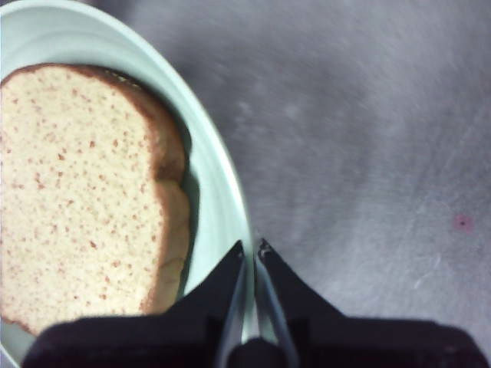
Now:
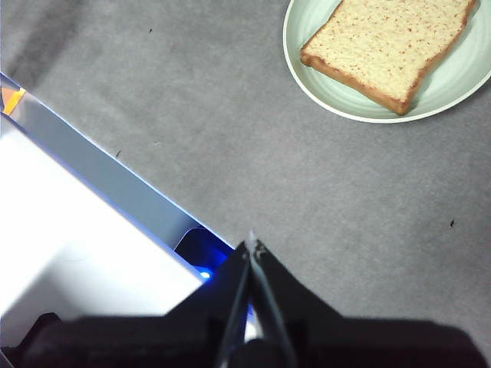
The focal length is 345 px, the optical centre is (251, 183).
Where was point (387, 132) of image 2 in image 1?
hidden
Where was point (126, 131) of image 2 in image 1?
out of view
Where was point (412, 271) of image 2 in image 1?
out of view
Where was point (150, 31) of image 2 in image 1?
out of view
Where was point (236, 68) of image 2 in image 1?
hidden
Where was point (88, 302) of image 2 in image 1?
out of view
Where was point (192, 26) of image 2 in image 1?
out of view
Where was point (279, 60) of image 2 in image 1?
hidden
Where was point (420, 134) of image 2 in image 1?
hidden
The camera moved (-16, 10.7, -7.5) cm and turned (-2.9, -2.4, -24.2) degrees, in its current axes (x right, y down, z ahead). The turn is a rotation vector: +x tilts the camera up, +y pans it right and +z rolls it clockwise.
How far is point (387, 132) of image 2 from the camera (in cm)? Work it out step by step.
In image 1: hidden, so can't triangulate
Depth by eye: about 32.5 cm
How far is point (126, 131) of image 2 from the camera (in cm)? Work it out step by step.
In image 1: out of view, so can't triangulate
Depth by eye: about 40.3 cm
